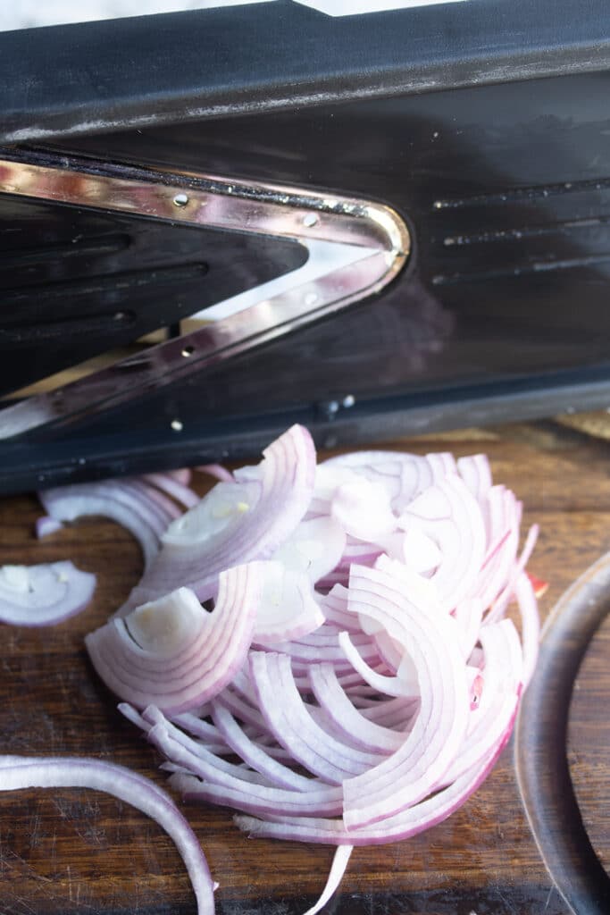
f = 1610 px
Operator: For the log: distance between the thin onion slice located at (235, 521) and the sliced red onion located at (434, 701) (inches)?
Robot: Roughly 3 in.
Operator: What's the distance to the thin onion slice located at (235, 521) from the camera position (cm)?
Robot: Roughly 43 cm.
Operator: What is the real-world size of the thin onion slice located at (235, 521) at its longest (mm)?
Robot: Roughly 66 mm.
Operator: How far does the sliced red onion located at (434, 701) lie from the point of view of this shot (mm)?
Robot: Roughly 390 mm.
